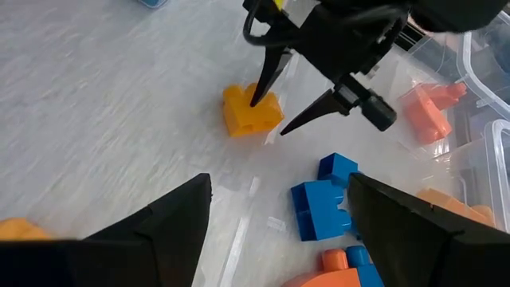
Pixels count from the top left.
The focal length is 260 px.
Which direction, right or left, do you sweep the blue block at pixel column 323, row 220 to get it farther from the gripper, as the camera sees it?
right
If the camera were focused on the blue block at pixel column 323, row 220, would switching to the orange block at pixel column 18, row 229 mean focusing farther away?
no
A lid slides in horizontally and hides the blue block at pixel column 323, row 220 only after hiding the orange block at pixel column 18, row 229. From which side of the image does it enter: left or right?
left
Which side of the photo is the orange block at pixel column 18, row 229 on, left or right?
left
